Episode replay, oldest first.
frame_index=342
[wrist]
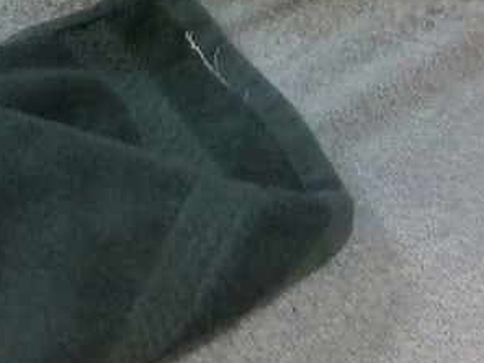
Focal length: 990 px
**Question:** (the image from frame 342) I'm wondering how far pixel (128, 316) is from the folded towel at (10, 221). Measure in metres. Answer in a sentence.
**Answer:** A string stretched from the folded towel at (10, 221) to pixel (128, 316) would measure 0.059 m.

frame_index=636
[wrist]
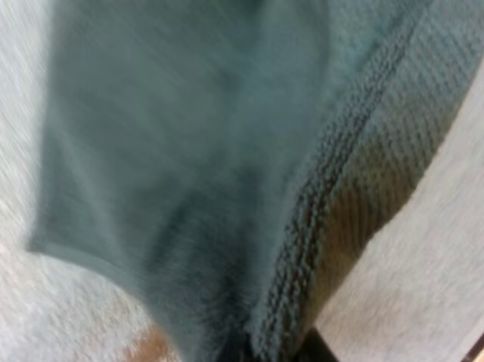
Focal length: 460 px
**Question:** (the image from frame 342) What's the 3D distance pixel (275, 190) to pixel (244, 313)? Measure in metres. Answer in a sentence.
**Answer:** The distance of pixel (275, 190) from pixel (244, 313) is about 0.056 m.

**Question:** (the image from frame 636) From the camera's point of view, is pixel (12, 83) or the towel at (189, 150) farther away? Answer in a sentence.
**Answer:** Out of the towel at (189, 150) and pixel (12, 83), the one further from the camera is pixel (12, 83).

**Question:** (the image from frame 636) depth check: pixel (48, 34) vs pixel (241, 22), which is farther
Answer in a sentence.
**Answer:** From the camera's viewpoint, the farther of pixel (48, 34) and pixel (241, 22) is pixel (48, 34).

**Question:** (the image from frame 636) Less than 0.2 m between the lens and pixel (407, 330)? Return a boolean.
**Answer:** False

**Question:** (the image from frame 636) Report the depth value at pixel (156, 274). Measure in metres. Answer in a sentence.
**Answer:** The camera's distance to pixel (156, 274) comes out to 0.234 m.

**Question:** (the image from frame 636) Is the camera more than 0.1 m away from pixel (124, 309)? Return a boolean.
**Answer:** True

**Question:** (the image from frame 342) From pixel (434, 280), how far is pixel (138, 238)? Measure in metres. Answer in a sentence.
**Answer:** A straight line from pixel (434, 280) to pixel (138, 238) would be 0.126 m long.

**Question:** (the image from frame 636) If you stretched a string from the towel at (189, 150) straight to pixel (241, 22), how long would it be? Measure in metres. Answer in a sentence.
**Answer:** The straight-line distance between the towel at (189, 150) and pixel (241, 22) is 0.067 m.

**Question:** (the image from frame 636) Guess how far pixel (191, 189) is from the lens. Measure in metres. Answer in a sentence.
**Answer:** The camera sees pixel (191, 189) at a depth of 0.233 m.

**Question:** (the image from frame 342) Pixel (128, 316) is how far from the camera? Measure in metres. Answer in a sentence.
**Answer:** The image puts pixel (128, 316) at a depth of 0.385 m.

